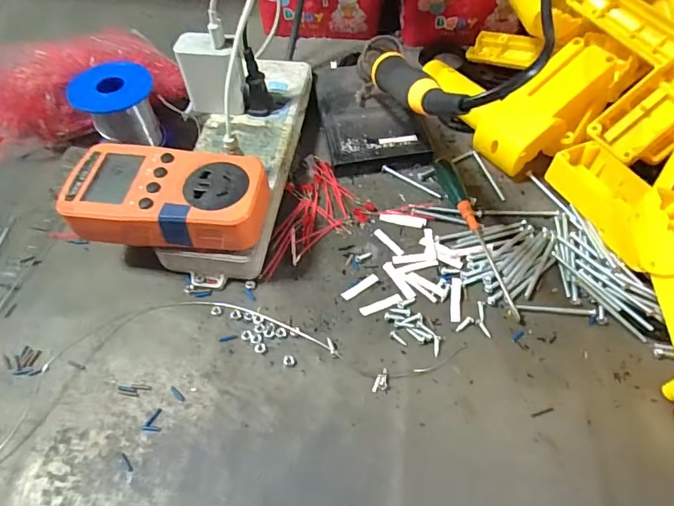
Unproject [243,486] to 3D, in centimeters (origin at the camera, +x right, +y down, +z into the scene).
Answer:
(-5.2, 13.1, 25.6)

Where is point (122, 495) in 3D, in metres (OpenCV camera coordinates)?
(-0.119, 0.135, 0.253)

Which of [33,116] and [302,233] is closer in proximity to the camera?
[302,233]

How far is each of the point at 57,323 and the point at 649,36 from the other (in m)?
0.500

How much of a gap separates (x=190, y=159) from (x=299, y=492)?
0.219m

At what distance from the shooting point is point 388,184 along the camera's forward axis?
38.5 centimetres

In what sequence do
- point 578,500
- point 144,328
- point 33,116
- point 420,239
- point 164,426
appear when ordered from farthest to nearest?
point 33,116 → point 420,239 → point 144,328 → point 164,426 → point 578,500

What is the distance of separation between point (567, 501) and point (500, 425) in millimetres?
49

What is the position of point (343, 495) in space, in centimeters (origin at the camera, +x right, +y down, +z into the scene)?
(0.4, 13.4, 25.2)

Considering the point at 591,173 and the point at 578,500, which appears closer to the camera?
the point at 578,500

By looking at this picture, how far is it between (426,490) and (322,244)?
17.9 centimetres

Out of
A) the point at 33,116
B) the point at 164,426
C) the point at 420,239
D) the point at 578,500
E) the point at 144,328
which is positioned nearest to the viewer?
the point at 578,500

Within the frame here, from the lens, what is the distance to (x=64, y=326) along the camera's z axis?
30.9cm

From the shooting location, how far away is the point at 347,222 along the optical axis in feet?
1.183

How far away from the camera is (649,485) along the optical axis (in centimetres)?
25.4

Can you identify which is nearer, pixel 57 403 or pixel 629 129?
pixel 57 403

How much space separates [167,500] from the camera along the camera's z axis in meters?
0.252

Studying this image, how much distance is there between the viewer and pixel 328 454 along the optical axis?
26.4cm

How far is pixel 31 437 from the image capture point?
0.890ft

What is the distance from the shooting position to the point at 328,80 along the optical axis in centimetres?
44.2

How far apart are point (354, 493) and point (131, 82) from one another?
34.1 centimetres

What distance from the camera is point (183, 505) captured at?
0.251 metres

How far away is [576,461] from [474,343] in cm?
8.5
